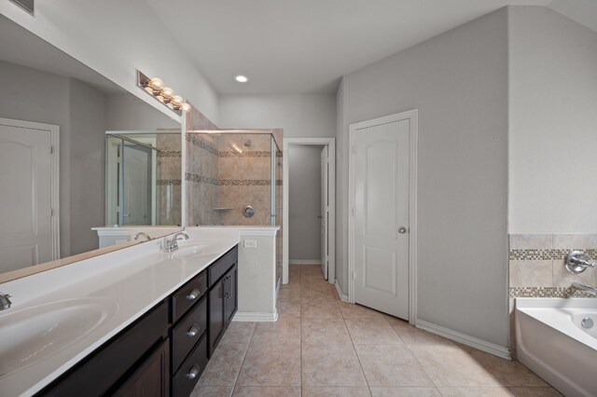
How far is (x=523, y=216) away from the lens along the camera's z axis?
6.01ft

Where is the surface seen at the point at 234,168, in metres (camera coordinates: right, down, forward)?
(-0.85, -0.41, 3.26)

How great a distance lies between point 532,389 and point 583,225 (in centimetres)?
123

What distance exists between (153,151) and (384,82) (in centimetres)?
227

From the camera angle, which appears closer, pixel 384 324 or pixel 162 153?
pixel 162 153

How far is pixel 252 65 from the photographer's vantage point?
266 cm

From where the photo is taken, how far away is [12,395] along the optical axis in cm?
49

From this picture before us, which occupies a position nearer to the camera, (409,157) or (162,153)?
(162,153)

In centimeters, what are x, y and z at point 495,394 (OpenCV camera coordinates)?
(123, 122, 152)

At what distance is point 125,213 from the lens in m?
1.54

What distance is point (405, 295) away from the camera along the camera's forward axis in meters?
2.38

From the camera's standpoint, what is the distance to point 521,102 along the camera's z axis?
71.7 inches

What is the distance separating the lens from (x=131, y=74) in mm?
1620

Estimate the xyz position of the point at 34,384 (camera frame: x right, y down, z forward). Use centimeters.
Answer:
(-57, 40, 52)

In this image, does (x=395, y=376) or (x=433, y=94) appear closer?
(x=395, y=376)

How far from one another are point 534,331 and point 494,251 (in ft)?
1.85

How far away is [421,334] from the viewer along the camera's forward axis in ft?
7.11

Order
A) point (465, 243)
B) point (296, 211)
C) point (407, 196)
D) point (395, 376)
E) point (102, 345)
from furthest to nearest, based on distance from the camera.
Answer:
point (296, 211) > point (407, 196) > point (465, 243) > point (395, 376) > point (102, 345)

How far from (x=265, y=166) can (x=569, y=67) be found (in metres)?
2.91

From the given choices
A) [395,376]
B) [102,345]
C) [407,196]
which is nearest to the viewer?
[102,345]

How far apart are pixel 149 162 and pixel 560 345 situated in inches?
118

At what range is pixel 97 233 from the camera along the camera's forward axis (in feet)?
4.32

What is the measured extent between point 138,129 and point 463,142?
2468 millimetres
